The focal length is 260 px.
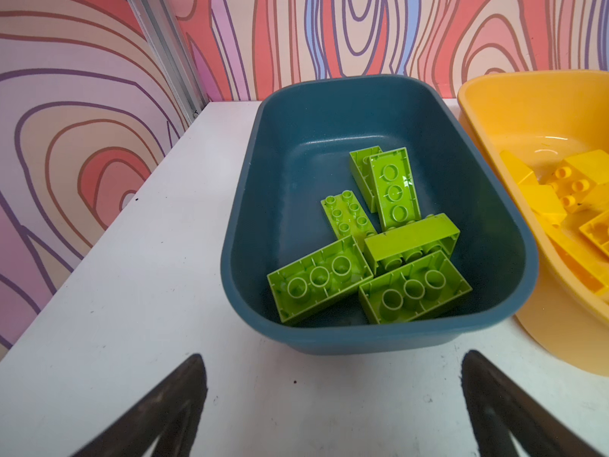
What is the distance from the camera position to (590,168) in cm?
18.2

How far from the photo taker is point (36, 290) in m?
0.279

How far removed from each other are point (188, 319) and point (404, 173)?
0.637 ft

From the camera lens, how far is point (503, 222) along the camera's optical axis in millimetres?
135

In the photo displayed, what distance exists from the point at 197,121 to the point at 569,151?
1.502 ft

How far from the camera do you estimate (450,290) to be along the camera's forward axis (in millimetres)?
157

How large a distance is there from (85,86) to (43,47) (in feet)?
0.133

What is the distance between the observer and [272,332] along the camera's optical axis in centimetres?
11.4

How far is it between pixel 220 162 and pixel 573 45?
0.477 meters

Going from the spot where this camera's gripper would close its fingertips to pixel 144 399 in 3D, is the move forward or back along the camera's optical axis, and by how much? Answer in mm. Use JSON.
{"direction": "back", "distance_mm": 18}

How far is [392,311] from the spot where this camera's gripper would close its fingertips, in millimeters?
68

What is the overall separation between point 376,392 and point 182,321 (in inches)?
5.61

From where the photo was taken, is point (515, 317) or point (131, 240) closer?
point (515, 317)

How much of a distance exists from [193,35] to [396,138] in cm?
34.2

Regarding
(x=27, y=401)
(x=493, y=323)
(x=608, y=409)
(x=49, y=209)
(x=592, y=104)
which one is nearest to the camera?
(x=493, y=323)

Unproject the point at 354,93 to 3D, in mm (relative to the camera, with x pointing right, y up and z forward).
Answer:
(52, 130, 257)

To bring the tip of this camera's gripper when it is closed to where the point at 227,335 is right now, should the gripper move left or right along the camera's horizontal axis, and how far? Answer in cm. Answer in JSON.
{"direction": "left", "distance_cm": 6.2}

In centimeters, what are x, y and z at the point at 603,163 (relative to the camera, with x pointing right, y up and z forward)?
(24.3, 4.9, 18.3)

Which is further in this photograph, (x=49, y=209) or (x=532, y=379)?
(x=49, y=209)

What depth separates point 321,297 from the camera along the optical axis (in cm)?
16.4

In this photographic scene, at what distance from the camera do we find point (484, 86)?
0.752 feet

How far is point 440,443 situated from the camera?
0.130m

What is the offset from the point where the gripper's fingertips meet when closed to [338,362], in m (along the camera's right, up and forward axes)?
(0.013, -0.031, 0.069)

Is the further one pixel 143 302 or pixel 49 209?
pixel 49 209

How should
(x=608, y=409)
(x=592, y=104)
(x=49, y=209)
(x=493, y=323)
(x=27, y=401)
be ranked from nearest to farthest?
(x=493, y=323) < (x=608, y=409) < (x=27, y=401) < (x=592, y=104) < (x=49, y=209)

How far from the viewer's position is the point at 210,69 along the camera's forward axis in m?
0.428

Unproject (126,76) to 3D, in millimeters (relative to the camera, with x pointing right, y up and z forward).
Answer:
(-227, 184, 353)
